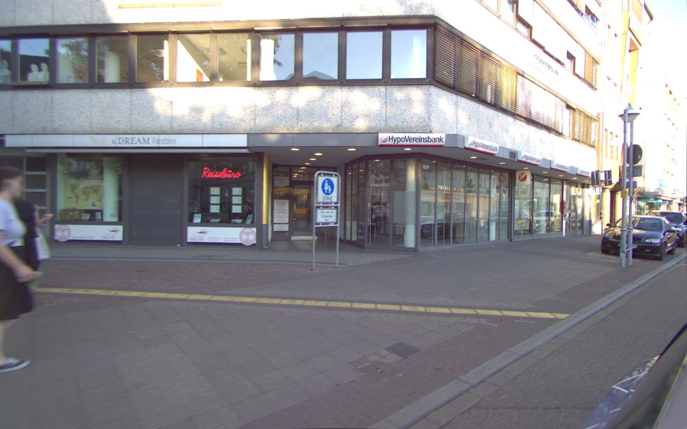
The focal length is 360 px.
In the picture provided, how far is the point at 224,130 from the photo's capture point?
10.9 meters

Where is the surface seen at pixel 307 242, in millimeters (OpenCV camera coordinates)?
(-1154, 1143, 13084)

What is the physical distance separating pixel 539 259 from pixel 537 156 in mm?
4651

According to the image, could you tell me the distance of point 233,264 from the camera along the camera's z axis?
27.4 ft

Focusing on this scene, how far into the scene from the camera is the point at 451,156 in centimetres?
1213

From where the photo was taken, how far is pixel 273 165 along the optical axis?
14457mm

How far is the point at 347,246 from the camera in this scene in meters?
12.1

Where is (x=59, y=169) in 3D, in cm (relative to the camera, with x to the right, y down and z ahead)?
(-962, -137, 1222)

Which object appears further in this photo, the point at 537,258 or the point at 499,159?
the point at 499,159

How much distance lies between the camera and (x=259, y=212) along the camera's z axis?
11.4 m

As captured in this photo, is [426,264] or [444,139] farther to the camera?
[444,139]

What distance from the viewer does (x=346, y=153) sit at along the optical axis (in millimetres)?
11663

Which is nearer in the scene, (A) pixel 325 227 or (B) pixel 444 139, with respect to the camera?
(B) pixel 444 139

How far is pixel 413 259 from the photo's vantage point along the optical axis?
949 cm

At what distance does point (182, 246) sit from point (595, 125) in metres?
22.6

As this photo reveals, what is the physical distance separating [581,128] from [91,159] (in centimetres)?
2348

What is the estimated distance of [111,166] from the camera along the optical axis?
12.1m

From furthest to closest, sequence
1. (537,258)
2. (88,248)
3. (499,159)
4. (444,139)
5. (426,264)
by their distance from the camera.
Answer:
1. (499,159)
2. (88,248)
3. (537,258)
4. (444,139)
5. (426,264)

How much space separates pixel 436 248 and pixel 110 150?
413 inches

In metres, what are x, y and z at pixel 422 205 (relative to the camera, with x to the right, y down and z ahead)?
(2.64, -0.15, 11.20)

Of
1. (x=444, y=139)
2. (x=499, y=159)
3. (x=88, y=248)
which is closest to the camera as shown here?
(x=444, y=139)

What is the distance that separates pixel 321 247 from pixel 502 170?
832cm

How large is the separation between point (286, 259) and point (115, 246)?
6395 mm
